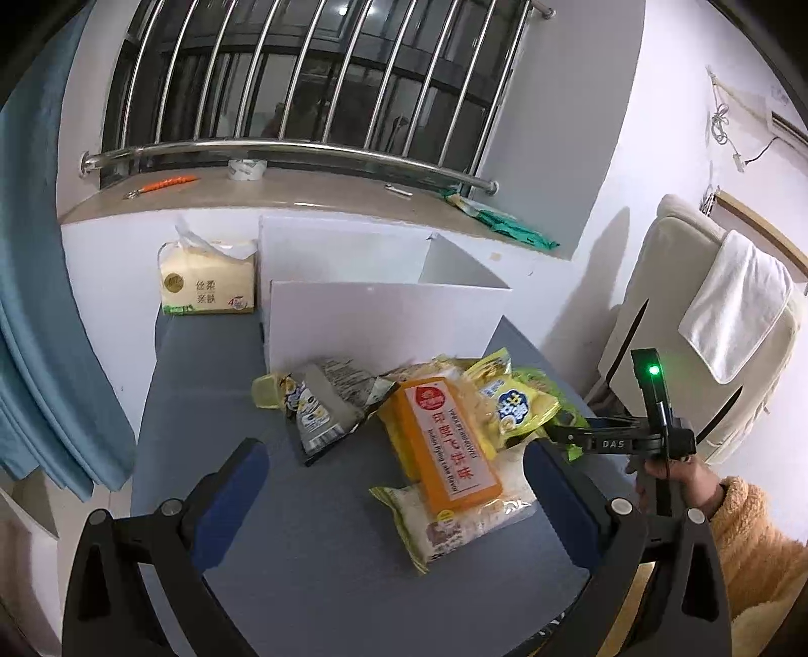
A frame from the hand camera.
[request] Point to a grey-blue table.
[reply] 212,394
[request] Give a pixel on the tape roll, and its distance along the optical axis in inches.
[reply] 246,170, 22 inches
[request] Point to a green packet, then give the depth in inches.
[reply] 510,228, 27 inches
